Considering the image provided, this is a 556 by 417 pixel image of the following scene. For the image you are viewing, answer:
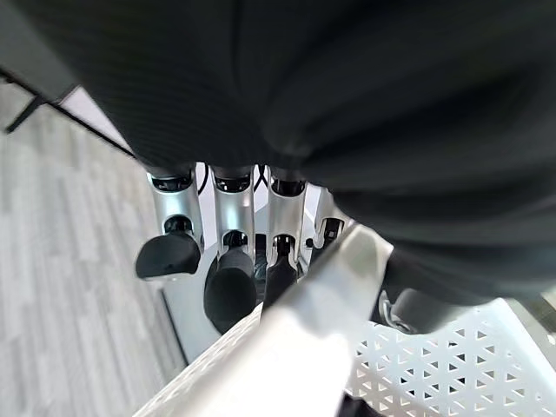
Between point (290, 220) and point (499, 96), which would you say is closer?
point (499, 96)

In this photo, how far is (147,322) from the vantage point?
0.88 metres

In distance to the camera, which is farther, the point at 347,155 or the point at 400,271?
the point at 400,271

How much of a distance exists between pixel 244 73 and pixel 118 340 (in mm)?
937

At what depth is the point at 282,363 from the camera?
0.07 m

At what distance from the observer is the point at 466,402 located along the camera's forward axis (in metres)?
0.22

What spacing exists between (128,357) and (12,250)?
0.41m

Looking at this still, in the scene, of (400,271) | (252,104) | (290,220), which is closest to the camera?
(252,104)

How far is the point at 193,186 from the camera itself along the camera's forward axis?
11.8 centimetres

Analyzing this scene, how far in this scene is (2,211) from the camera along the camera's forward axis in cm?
74.0

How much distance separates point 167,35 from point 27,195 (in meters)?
1.09

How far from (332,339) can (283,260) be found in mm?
60

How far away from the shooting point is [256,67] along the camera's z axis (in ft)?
0.17

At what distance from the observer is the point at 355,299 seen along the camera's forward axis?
0.297ft

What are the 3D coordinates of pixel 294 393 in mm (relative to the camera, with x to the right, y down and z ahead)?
(2, 42, 68)

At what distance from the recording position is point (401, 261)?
9.2cm

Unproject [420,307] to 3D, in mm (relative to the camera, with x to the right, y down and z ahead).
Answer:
(47, 29, 94)

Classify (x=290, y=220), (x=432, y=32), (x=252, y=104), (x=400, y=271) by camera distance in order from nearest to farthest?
(x=432, y=32)
(x=252, y=104)
(x=400, y=271)
(x=290, y=220)

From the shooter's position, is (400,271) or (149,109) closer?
(149,109)

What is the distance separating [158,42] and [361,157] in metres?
0.05

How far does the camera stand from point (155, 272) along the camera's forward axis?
0.10m

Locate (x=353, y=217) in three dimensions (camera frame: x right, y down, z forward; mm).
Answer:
(19, -2, 77)
